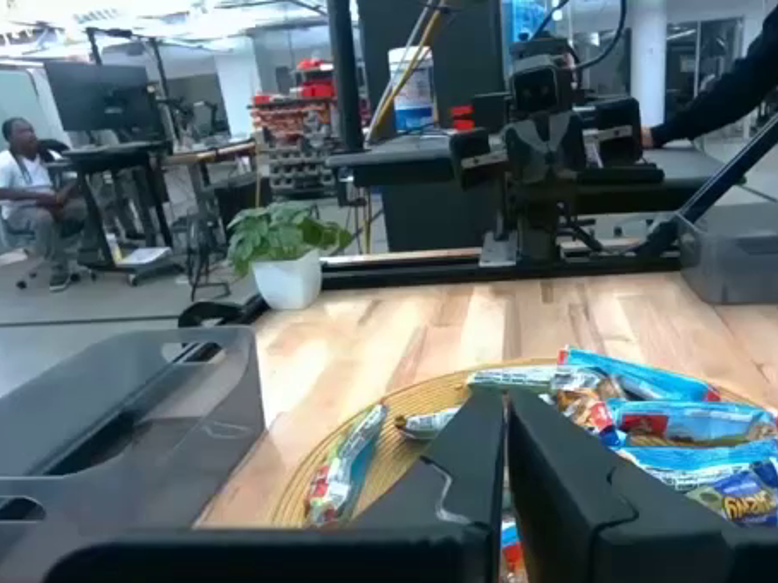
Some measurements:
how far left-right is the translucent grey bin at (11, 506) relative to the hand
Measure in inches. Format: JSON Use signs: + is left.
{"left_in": 10.4}
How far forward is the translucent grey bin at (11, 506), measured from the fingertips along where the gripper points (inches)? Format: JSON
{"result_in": 6.4}
